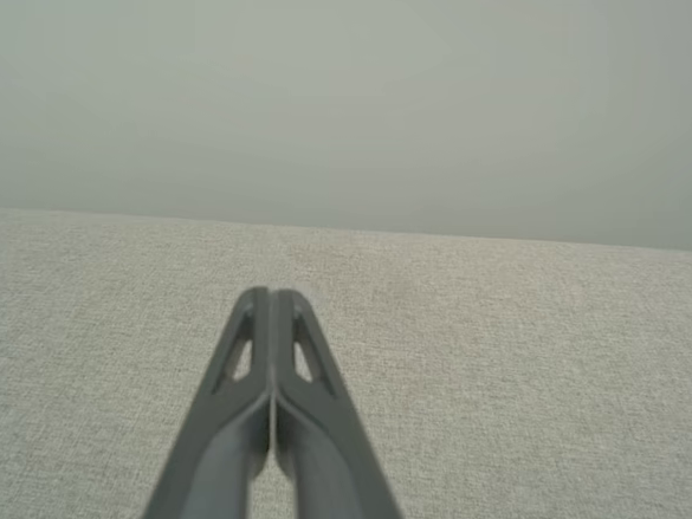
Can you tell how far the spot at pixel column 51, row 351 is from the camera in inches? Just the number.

11.9

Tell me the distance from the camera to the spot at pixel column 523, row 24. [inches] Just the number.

21.7

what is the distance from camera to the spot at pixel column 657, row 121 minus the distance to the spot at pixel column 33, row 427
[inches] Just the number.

13.1

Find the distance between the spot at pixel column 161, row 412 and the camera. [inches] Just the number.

10.8

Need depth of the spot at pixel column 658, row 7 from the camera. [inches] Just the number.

21.0

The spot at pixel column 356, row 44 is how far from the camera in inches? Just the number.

22.6

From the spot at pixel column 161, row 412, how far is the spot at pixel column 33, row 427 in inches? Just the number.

2.4

